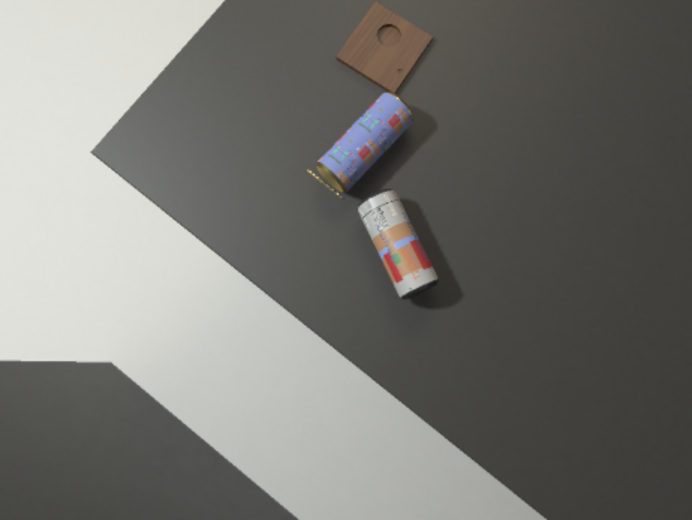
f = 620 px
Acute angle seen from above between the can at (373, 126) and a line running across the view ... 47 degrees
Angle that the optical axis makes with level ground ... 80 degrees
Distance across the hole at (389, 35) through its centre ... 0.033 m
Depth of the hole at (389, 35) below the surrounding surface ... 0.007 m
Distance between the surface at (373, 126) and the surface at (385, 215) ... 0.114 m
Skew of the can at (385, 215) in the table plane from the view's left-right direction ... 65 degrees
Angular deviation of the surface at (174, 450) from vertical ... 0 degrees
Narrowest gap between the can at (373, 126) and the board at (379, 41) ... 0.016 m
